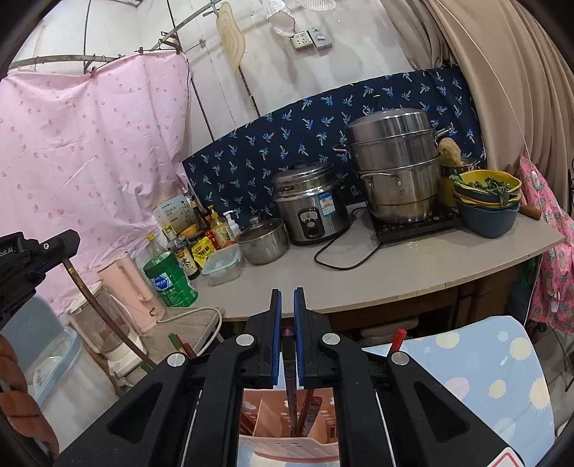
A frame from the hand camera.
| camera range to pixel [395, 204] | 568 mm |
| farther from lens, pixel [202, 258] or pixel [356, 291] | pixel [202, 258] |
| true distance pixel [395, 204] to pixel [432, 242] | 155 mm |
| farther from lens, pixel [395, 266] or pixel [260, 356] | pixel [395, 266] |
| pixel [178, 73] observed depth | 818 mm |
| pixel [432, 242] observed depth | 532 mm |
